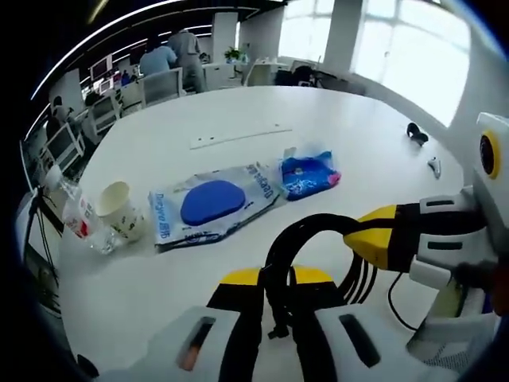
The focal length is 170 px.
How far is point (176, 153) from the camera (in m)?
0.362
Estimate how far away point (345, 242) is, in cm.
13.2
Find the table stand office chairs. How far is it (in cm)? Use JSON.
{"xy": [159, 83], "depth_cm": 107.2}
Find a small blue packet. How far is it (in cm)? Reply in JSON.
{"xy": [308, 175], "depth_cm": 32.1}
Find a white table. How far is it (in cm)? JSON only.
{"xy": [238, 112], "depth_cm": 54.1}
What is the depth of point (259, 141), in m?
0.414
